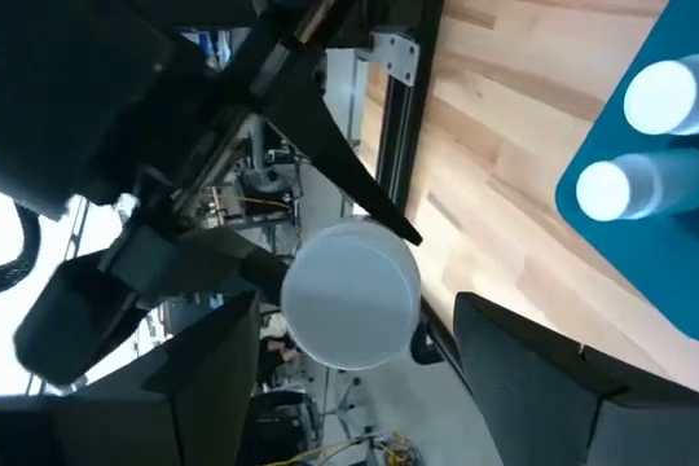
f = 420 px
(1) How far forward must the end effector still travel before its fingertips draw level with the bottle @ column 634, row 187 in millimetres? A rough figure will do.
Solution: I'd say 134 mm.
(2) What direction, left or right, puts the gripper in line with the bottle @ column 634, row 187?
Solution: For the bottle @ column 634, row 187, it's right.
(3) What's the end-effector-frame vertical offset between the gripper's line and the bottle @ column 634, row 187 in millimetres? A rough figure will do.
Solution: Offset is 2 mm up.
